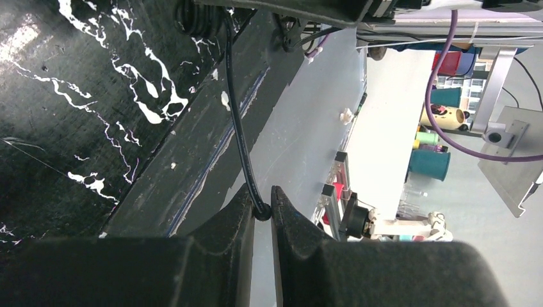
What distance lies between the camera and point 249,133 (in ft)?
1.12

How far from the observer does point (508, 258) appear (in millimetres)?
2062

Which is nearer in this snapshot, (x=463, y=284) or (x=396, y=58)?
(x=463, y=284)

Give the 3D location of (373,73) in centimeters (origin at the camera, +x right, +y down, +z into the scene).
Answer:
(113.3, -87.9, 291.7)

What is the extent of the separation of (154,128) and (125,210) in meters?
0.07

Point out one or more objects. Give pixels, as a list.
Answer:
- thin black cord (234,115)

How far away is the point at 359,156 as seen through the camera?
8.552 feet

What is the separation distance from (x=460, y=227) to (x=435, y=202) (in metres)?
0.26

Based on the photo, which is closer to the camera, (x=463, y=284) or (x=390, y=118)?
(x=463, y=284)

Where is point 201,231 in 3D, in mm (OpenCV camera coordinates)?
(-20, 23, 83)

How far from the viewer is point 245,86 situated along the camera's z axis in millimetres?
320

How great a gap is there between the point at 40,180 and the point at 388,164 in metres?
2.67

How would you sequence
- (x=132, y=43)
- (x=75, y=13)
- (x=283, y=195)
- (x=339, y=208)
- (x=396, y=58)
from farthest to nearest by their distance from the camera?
(x=396, y=58) > (x=339, y=208) > (x=132, y=43) > (x=75, y=13) > (x=283, y=195)

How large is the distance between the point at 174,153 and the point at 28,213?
0.363ft

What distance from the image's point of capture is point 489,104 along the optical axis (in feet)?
2.11

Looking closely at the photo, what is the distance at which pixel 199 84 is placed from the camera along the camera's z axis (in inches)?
9.94

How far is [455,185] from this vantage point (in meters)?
2.39

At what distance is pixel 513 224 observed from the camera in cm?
212.4
